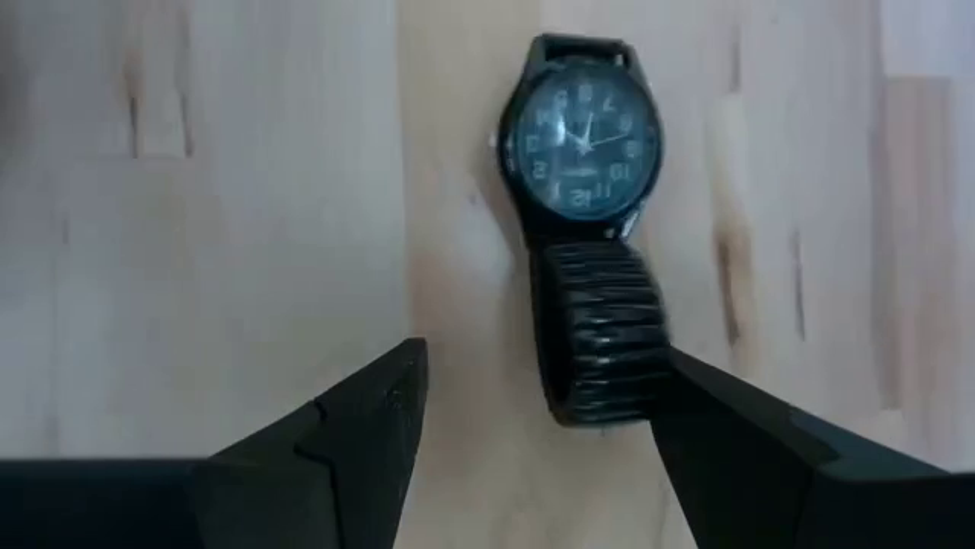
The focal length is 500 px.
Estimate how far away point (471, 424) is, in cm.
11.4
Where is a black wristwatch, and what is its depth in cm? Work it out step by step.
Position in the image: (581, 134)
Edges: (576, 37), (588, 424)
Span in the image = sqrt((588 - 576)**2 + (424 - 37)**2) = 387 px
Physical span ~ 7.8 cm
Depth = focal length * physical span / span in the image = 500 * 7.8 / 387 = 10.1 cm
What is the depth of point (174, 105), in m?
0.10
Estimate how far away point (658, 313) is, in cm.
9.2
